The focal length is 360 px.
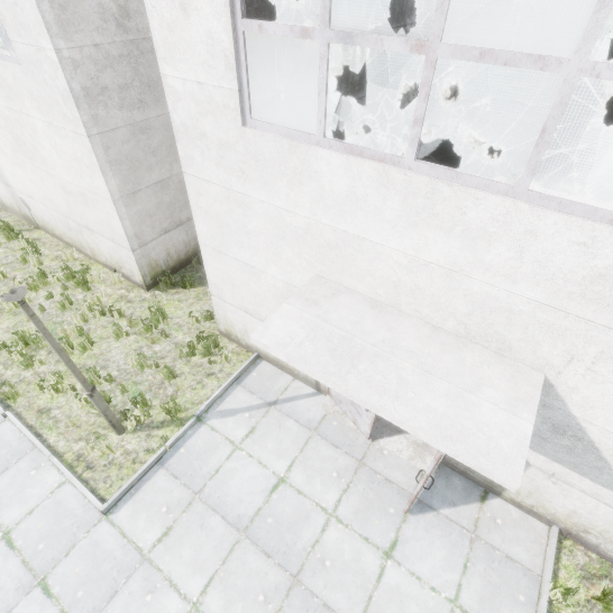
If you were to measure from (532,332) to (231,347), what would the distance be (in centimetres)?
609

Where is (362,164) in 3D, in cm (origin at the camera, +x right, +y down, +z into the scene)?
(62, -158, 395)

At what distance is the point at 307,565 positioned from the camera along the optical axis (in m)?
5.36

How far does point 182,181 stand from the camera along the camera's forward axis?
9.07 metres

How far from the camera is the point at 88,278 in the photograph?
31.5 ft

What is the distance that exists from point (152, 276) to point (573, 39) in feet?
58.2

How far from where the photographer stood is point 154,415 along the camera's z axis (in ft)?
23.1

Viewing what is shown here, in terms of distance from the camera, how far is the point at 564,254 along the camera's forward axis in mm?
3305

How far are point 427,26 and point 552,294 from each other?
439 inches

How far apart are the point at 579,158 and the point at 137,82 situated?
1472cm

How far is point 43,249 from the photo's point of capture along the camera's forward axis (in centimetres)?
1088

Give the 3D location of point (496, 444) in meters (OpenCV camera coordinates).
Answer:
(1.88, 1.36, 3.54)

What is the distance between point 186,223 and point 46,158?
131 inches

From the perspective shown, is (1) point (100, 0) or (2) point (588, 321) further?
(1) point (100, 0)

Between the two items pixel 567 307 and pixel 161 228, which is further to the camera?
pixel 161 228

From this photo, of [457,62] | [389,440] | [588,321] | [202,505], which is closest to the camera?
[588,321]

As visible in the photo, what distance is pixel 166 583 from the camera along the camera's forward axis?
520 centimetres

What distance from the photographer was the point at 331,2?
10.8 ft

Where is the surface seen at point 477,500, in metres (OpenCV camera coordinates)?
(2.86, 3.23, 6.00)

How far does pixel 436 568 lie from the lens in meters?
5.33

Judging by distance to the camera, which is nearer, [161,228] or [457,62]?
[161,228]

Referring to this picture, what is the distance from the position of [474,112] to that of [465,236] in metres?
16.8

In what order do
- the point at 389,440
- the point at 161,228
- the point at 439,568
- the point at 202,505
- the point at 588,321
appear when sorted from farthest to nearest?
the point at 161,228, the point at 389,440, the point at 202,505, the point at 439,568, the point at 588,321
